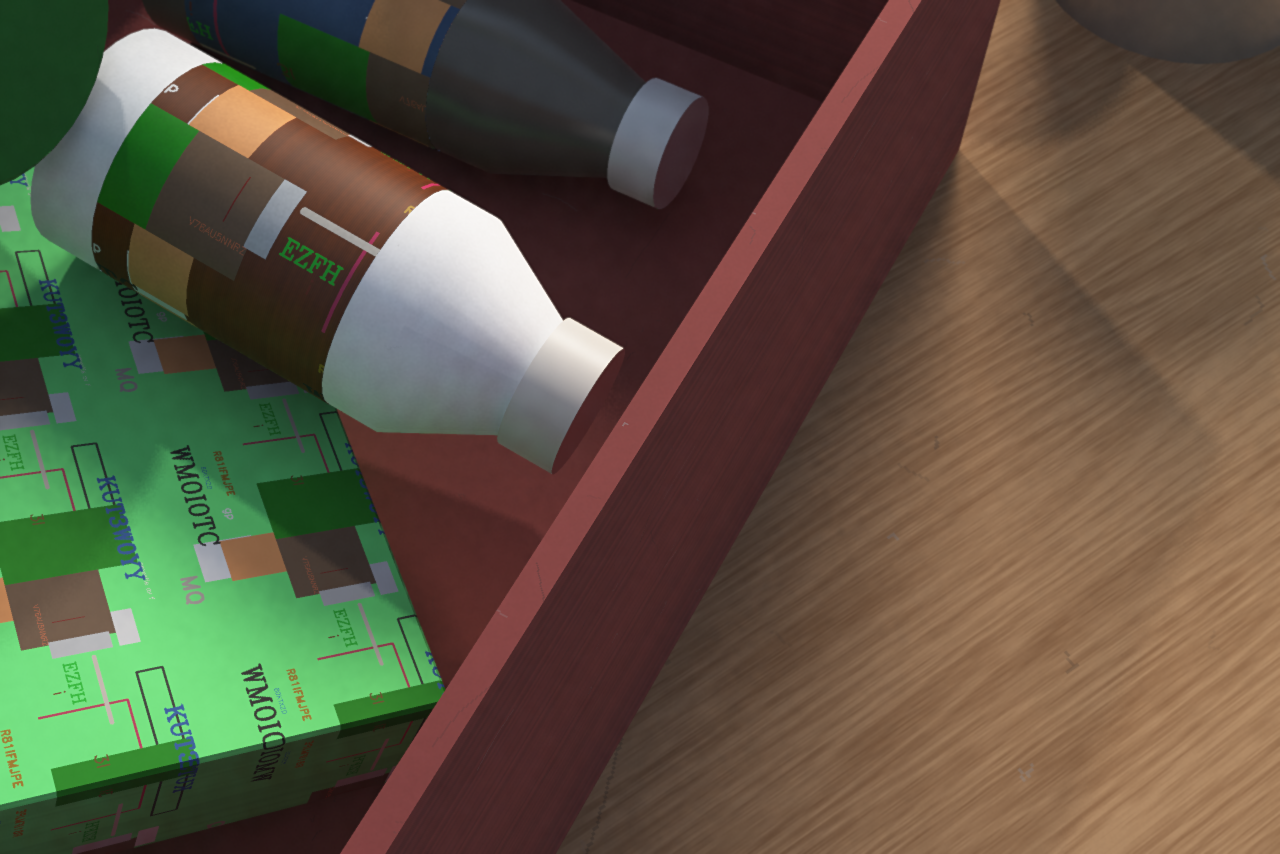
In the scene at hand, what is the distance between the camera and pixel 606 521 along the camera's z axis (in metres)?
0.253

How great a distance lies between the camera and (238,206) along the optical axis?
0.313 meters

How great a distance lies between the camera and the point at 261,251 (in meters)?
0.313

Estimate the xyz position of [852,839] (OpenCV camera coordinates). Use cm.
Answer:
(4.5, 8.8, 34.2)

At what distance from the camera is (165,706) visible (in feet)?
0.976

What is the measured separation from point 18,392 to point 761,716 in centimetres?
17.2

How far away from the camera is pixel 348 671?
31.5 cm

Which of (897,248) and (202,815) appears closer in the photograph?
(202,815)

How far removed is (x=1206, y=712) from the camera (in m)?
0.358

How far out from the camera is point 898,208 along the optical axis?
15.25 inches

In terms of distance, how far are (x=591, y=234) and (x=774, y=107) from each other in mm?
67

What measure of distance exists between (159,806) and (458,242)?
0.122 m

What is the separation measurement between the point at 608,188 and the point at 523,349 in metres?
0.120

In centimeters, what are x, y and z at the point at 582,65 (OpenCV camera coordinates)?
(-1.4, -8.9, 39.5)

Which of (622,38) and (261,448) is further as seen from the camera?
(622,38)

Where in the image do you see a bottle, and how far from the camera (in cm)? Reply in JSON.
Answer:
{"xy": [316, 255], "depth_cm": 31.2}

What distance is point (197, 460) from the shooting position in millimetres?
332
